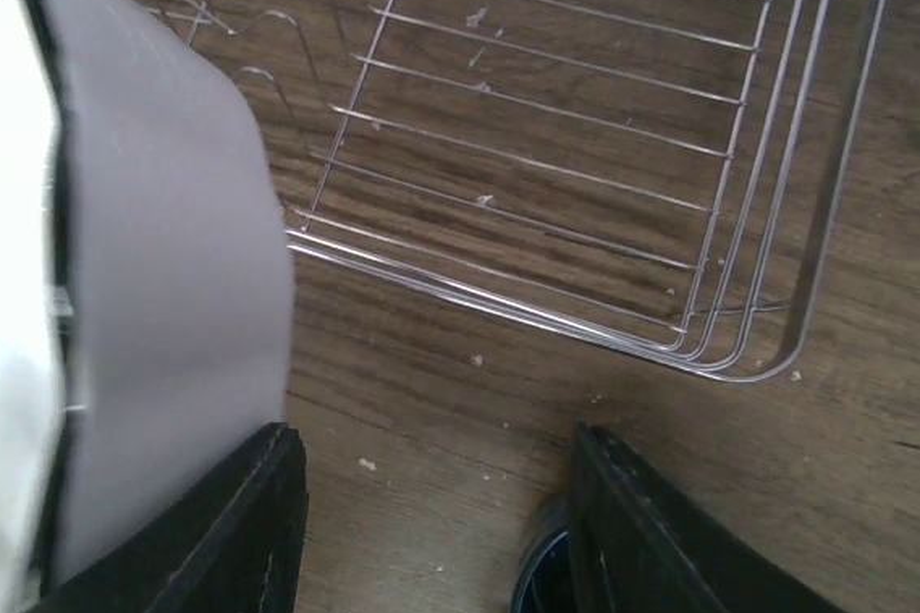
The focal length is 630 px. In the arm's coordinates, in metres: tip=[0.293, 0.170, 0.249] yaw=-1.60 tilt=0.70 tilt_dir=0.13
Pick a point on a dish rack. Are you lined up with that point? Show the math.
Dish rack: at (552, 81)
Where the gripper would land, going straight down: (494, 418)
Gap right in the image ~ 0.037 m
Gap up in the image ~ 0.183 m
Image right, in the arm's axes = (cos(yaw), sin(yaw)) = (cos(-1.60), sin(-1.60)) = (-0.029, -1.000)
Image up, in the arm's axes = (-sin(yaw), cos(yaw)) = (1.000, -0.029)
Move = gap right * image right + gap up * image up = 0.037 * (-0.029, -1.000) + 0.183 * (1.000, -0.029) = (0.182, -0.042) m
Goal = tip + move = (0.293, 0.170) + (0.182, -0.042) = (0.475, 0.128) m
Length of the move = sqrt(0.182**2 + (-0.042)**2) = 0.187 m
Lined up (within 0.02 m)? 0.187 >= 0.02, so no
